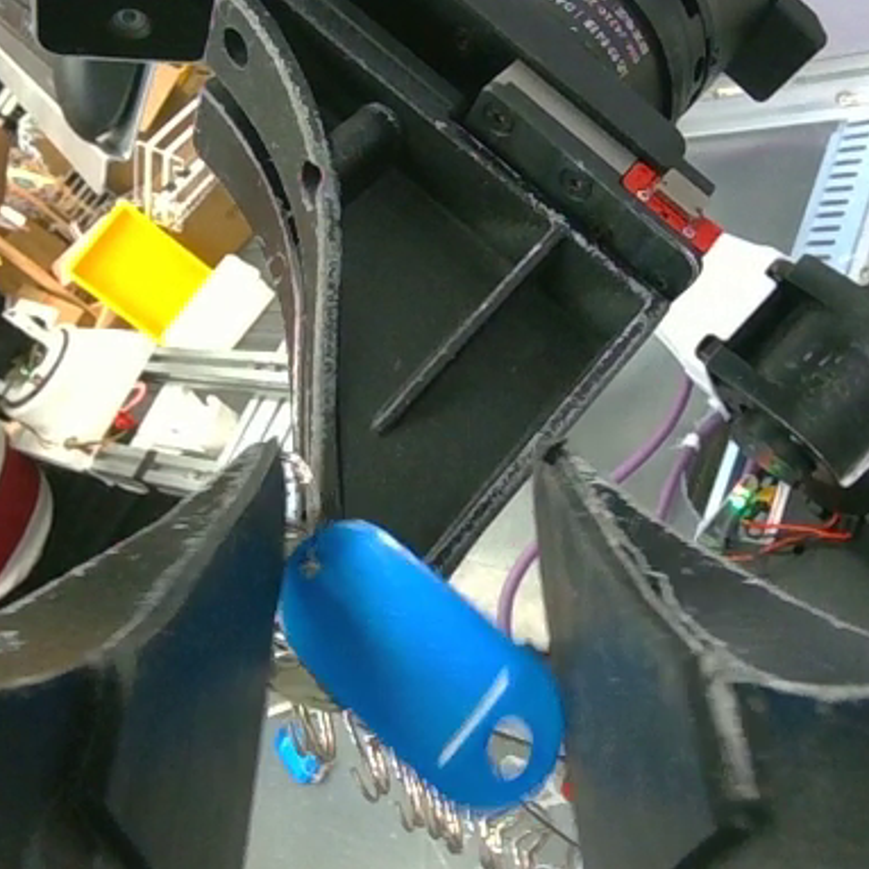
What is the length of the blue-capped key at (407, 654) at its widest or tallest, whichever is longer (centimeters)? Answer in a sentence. The object referred to as the blue-capped key at (407, 654) is roughly 4.6 cm long.
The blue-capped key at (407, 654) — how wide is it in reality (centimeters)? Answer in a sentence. To grasp the blue-capped key at (407, 654), the gripper must open about 2.1 cm.
